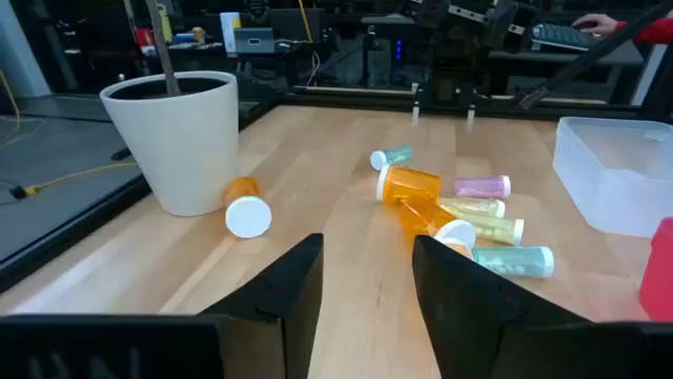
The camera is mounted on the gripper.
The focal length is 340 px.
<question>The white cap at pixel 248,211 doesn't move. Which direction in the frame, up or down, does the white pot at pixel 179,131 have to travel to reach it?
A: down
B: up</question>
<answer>A</answer>
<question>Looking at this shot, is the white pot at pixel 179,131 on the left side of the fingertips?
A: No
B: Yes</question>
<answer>B</answer>
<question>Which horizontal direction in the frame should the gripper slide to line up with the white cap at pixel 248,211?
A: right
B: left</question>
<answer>B</answer>
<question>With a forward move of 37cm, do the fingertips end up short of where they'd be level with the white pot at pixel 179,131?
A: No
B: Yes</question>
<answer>A</answer>
